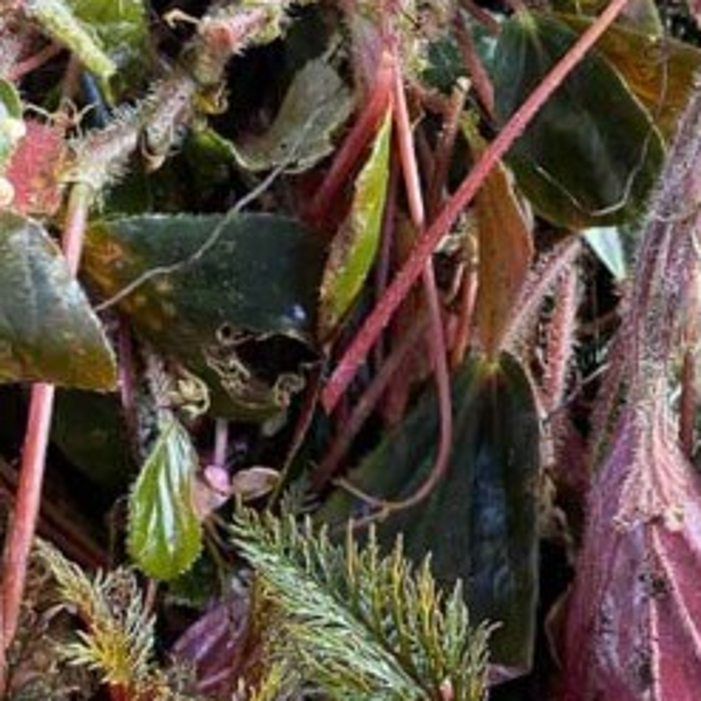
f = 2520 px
depth of the hairy pink stem near (x=464, y=200)
A) 20.9 inches B) 10.2 inches
A)
Depth-wise, how much farther is pixel (x=359, y=376) than the red plant stem near (x=38, y=446)?
A) 5.0 inches B) 3.1 inches C) 13.2 inches D) 8.1 inches
B)
What's the camera depth reading for pixel (x=699, y=552)?
A) 20.1 inches B) 10.7 inches
A)
The red plant stem near (x=38, y=446) and the hairy pink stem near (x=464, y=200): distance?
A) 6.2 inches B) 2.7 inches C) 4.1 inches
C)
how far is pixel (x=148, y=236) from pixel (x=699, y=552) in real life
A) 18.7 inches B) 9.9 inches C) 5.3 inches
C)
What is the distance between the camera and pixel (x=148, y=236)?
A) 21.0 inches B) 79.8 inches C) 10.8 inches D) 41.0 inches
A)
Is pixel (x=699, y=265) less than 30 inches away from where the picture was taken?
A) No B) Yes
B)
